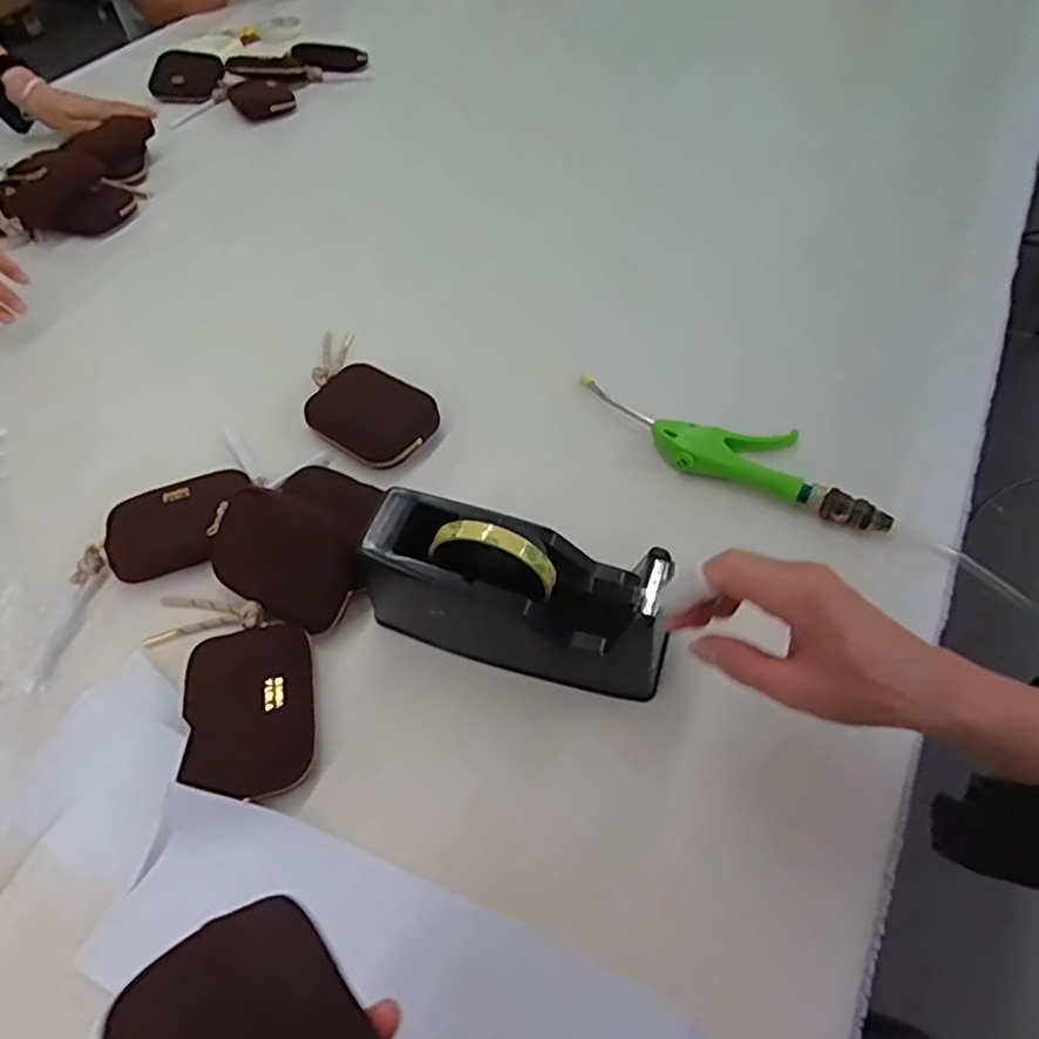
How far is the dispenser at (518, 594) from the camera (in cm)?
45.8
